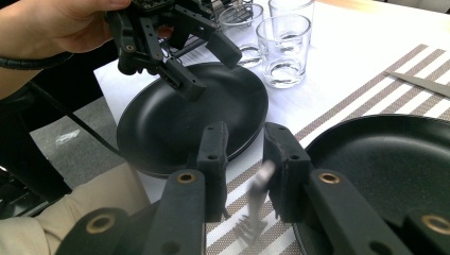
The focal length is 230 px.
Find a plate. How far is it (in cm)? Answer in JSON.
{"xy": [162, 122], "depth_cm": 33.8}
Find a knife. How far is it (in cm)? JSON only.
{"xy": [435, 87], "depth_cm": 29.0}
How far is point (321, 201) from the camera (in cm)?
6.3
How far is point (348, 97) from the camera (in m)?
0.32
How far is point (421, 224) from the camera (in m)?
0.06
